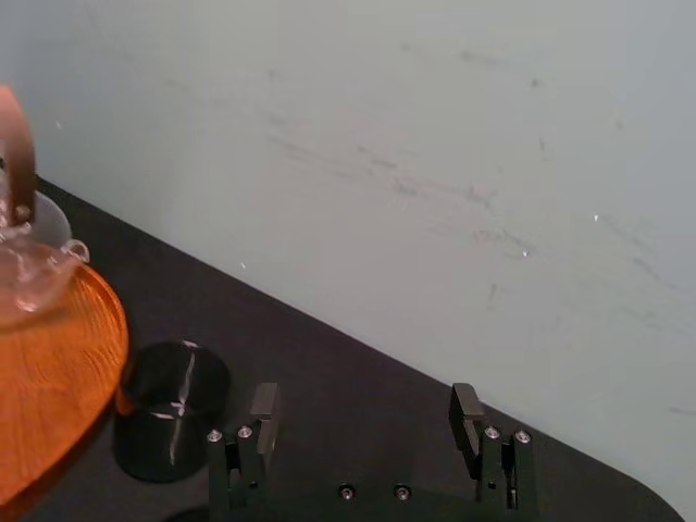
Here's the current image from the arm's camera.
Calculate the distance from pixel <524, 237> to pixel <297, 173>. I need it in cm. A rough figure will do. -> About 23 cm
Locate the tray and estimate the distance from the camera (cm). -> <54, 370>, 31 cm
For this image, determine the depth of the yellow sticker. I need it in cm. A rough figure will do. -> No yellow sticker visible
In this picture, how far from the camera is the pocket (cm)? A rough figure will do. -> No pocket visible
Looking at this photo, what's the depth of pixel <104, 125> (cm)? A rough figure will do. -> About 50 cm
